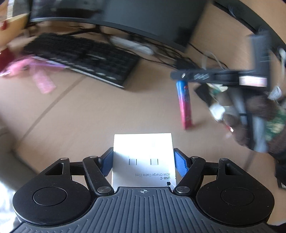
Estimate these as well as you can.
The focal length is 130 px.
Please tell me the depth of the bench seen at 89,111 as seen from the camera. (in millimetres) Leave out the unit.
249
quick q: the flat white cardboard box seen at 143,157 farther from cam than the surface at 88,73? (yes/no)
no
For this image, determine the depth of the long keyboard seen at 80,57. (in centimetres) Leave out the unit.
30.2
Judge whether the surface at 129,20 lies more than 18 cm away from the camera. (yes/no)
yes
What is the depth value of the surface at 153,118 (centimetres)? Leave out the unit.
28.5
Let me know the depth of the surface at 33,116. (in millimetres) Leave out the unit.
198
